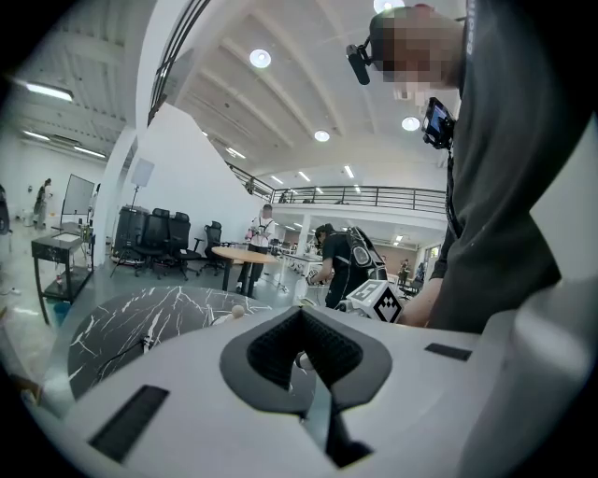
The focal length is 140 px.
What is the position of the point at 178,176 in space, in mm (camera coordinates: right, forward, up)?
(-2755, 2495, 1402)

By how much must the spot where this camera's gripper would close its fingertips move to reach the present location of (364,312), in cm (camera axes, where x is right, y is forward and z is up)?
(9.4, 8.5, -6.3)

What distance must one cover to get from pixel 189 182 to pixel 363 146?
583.3cm

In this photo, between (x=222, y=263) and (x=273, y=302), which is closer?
(x=273, y=302)

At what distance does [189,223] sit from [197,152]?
1.878 meters

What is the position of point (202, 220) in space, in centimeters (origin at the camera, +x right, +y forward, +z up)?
(-244.6, 313.3, 43.6)

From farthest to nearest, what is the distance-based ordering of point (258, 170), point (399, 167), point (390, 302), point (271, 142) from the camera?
point (258, 170), point (271, 142), point (399, 167), point (390, 302)

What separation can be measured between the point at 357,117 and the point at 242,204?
16.112 feet

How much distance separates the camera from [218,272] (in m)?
2.950

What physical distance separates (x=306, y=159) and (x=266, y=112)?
2.576 metres

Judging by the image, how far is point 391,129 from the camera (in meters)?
3.638

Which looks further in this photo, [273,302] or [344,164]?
[344,164]

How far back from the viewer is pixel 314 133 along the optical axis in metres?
4.961

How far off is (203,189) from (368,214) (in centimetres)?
477.8

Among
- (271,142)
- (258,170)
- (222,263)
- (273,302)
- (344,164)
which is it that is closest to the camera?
(273,302)

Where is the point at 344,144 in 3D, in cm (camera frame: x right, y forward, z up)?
(180.3, 493.6, 379.2)

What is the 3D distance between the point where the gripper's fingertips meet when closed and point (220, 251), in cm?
193.8

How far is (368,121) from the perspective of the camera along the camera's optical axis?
3774 mm

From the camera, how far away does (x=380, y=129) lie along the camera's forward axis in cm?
382.1

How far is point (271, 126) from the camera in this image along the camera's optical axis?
477.7 cm

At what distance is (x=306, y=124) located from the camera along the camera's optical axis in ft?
14.827

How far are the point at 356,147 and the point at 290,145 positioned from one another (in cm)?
296.5

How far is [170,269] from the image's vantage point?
6.849 feet

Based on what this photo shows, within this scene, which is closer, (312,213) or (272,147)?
(312,213)

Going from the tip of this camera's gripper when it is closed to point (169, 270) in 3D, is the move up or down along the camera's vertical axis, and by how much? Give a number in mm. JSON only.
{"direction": "down", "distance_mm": 543}

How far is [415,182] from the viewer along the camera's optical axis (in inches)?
152.74

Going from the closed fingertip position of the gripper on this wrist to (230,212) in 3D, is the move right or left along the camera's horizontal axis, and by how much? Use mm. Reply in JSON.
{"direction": "left", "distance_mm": 2028}
